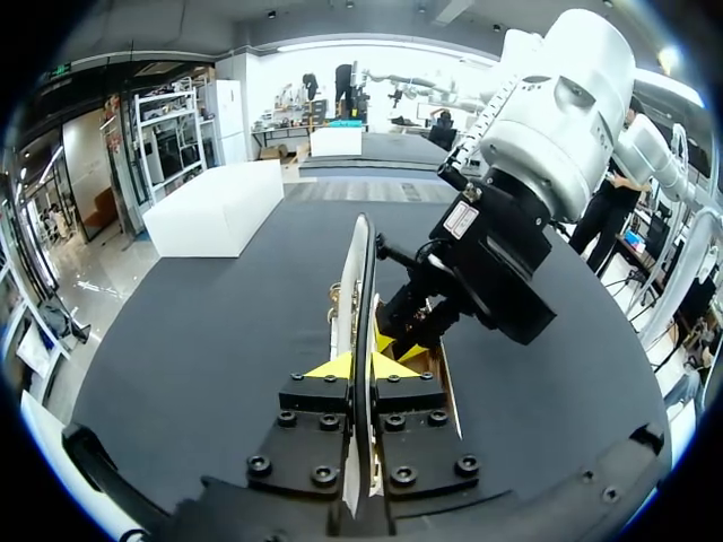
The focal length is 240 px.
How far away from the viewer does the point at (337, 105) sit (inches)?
Around 161.9 inches
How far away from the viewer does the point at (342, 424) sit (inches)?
Around 2.7 inches
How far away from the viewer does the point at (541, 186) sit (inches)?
Around 4.5 inches
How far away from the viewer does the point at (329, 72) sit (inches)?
Around 155.9 inches
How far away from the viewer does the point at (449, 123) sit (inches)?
Around 136.2 inches
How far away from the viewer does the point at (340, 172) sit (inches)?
Around 45.7 inches
